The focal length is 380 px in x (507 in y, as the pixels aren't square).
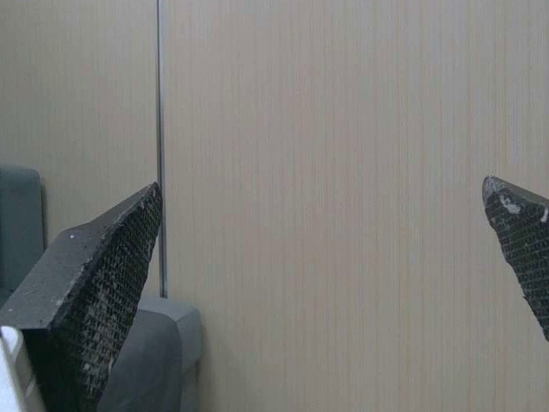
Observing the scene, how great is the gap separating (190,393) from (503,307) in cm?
77.0

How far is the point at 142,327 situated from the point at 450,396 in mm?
705

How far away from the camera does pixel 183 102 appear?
1.02 metres

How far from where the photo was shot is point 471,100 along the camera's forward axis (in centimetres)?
73.0

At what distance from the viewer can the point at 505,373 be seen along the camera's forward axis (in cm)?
78.5

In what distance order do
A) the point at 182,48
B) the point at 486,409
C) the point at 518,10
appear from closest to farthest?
the point at 518,10 → the point at 486,409 → the point at 182,48

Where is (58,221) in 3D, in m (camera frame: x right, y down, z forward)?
(-0.699, 0.037, 1.257)

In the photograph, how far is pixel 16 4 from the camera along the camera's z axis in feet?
3.87

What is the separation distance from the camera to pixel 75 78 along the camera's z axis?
1.14 m

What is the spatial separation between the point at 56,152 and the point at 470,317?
121.9cm

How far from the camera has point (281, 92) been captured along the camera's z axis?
2.958ft

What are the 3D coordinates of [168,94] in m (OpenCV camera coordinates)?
(-0.285, -0.225, 1.031)

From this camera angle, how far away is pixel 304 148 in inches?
35.31

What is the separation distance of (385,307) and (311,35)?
0.49 meters

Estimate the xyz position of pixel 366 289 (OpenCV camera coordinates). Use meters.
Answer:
(0.214, 0.145, 0.881)

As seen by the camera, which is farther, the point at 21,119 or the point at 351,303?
the point at 21,119

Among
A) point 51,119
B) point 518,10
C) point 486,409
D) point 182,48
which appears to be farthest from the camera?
point 51,119

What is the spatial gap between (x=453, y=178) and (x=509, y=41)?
8.61 inches

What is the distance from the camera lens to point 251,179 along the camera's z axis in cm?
96.4

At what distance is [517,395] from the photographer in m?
0.78

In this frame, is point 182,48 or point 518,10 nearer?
point 518,10

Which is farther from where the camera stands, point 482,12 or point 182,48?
point 182,48

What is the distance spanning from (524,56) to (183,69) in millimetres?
777
